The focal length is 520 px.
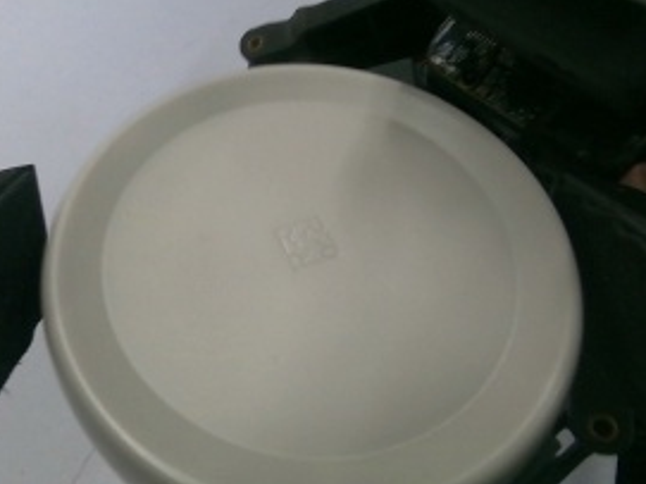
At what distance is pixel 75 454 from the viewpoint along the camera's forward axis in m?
0.205

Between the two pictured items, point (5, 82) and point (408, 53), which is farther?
point (5, 82)

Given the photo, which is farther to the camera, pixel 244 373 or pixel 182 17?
pixel 182 17

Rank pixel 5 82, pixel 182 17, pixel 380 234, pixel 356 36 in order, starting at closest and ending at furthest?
pixel 380 234
pixel 356 36
pixel 5 82
pixel 182 17

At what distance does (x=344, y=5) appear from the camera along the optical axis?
0.446ft

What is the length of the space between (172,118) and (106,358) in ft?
0.140

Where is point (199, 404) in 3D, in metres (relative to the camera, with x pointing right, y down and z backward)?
(-0.016, 0.021, -0.065)

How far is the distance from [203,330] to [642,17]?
0.241ft

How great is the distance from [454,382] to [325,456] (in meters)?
0.020

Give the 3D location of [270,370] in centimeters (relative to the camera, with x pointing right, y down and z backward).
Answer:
(-0.7, 1.7, -6.9)

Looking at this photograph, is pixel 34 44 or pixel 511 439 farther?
pixel 34 44

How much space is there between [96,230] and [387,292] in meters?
0.044

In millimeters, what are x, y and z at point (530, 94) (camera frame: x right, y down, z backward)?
(43, -31, -113)

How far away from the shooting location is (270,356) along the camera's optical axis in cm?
7.0

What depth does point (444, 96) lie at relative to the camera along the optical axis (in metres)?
0.123

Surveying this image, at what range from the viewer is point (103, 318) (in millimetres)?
68

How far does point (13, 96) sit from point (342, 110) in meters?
0.291

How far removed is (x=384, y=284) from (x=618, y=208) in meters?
0.036

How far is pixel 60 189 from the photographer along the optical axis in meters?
0.269

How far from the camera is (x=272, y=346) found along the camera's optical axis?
7.0cm

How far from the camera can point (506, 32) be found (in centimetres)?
8.7

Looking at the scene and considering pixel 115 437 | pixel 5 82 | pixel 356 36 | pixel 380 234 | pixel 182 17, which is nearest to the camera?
pixel 115 437

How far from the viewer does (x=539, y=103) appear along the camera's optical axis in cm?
11.2
